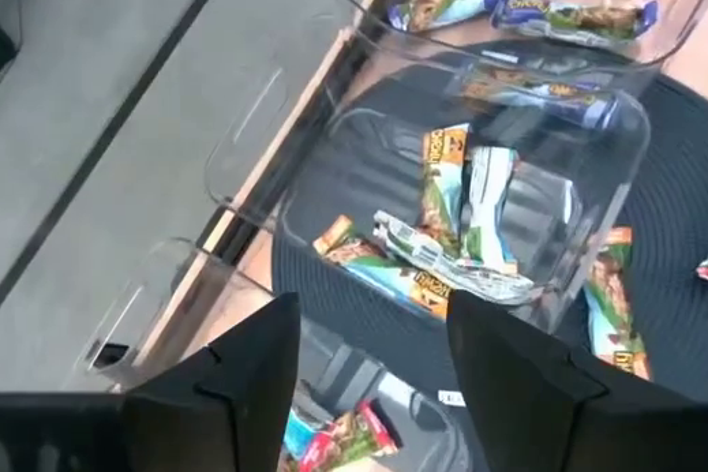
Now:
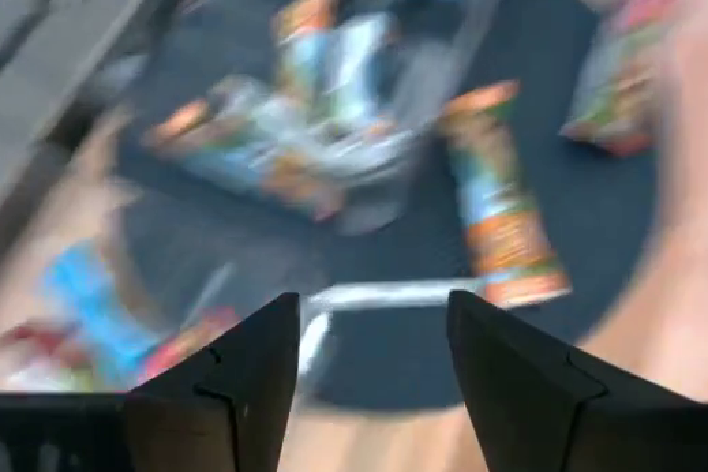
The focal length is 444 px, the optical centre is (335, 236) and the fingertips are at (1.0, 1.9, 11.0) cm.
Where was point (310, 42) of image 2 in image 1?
[447, 177]
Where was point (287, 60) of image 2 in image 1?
[427, 192]
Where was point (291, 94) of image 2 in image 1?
[430, 223]
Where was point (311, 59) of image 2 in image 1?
[448, 192]
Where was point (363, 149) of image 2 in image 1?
[497, 286]
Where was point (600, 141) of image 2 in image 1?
out of view
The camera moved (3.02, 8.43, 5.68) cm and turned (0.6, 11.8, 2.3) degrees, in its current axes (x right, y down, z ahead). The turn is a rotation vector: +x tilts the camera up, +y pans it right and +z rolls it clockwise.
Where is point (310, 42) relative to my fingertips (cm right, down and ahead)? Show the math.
Match in image 1: (447, 177)
Lens distortion: small
With the camera's turn undone = (447, 177) rotated by (-0.6, -11.8, -2.3) degrees = (351, 181)
Parallax in y = 181 - 42 = 139 px
Pixels from centre = 181 - 236 = -55 px
Depth = (focal length * move down - pixels from centre * move ahead) / parallax = (444 * 8.43 - (-55) * 5.68) / 139 = (3742.92 - (-312.4)) / 139 = 4055.32 / 139 = 29.2 cm
Right of the camera = (x - centre x) * depth / focal length = (310 - 335) * 29.2 / 444 = -1.6 cm
Down from the camera = (y - centre y) * depth / focal length = (42 - 236) * 29.2 / 444 = -12.8 cm
From the fingertips = (right, down, depth) - fingertips = (-1.6, -12.8, 29.2) - (1.0, 1.9, 11.0) = (-2.6, -14.7, 18.2) cm
Is that point where the fingertips would close? no
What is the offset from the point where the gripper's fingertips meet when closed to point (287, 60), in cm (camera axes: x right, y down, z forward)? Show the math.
Match in image 1: (427, 192)
Lens distortion: small
With the camera's turn undone = (427, 192) rotated by (-0.6, -11.8, -2.3) degrees = (333, 196)
Parallax in y = 196 - 60 = 136 px
Pixels from centre = 196 - 236 = -40 px
Depth = (focal length * move down - pixels from centre * move ahead) / parallax = (444 * 8.43 - (-40) * 5.68) / 136 = (3742.92 - (-227.2)) / 136 = 3970.12 / 136 = 29.2 cm
Right of the camera = (x - centre x) * depth / focal length = (287 - 335) * 29.2 / 444 = -3.2 cm
Down from the camera = (y - centre y) * depth / focal length = (60 - 236) * 29.2 / 444 = -11.6 cm
From the fingertips = (right, down, depth) - fingertips = (-3.2, -11.6, 29.2) - (1.0, 1.9, 11.0) = (-4.2, -13.5, 18.2) cm
Is that point where the fingertips would close? no
